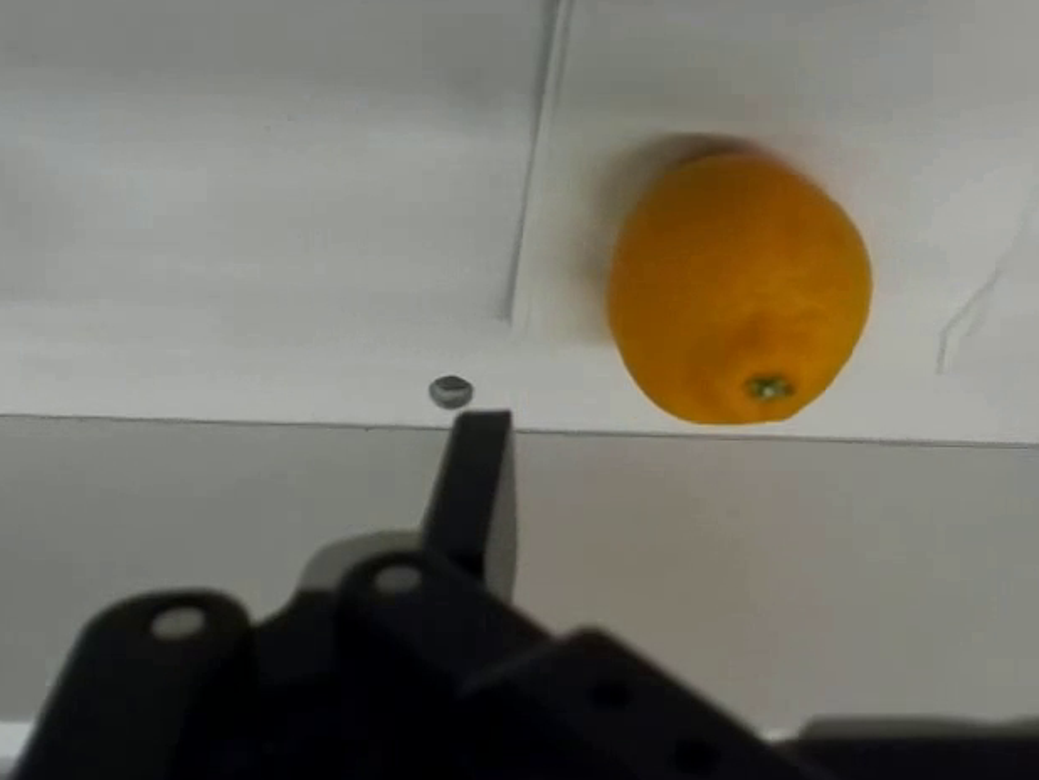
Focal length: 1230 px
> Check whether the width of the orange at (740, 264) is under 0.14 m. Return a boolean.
true
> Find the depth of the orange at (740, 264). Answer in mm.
269 mm
